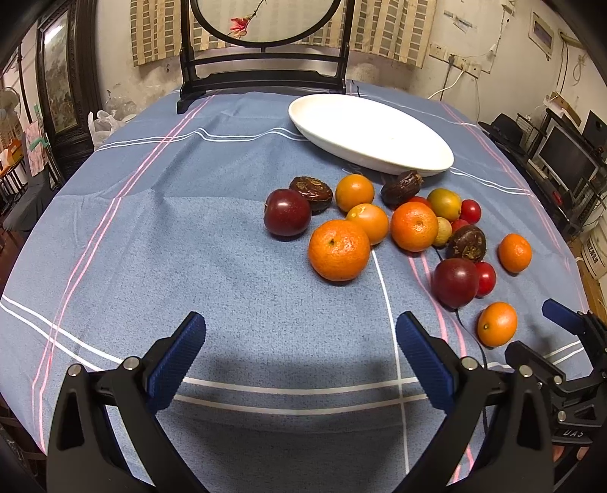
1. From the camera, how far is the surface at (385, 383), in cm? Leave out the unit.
12.6
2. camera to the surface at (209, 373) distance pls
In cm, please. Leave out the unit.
12.4
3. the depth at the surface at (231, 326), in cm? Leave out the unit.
14.5
